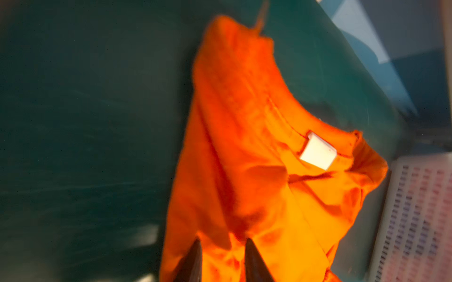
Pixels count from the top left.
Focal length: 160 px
Question: gripper axis vs the orange cloth at (294, 234): inside 3 centimetres?
Answer: No.

Question: After going 2 centimetres forward, am I still short of the orange cloth at (294, 234)?
Answer: Yes.

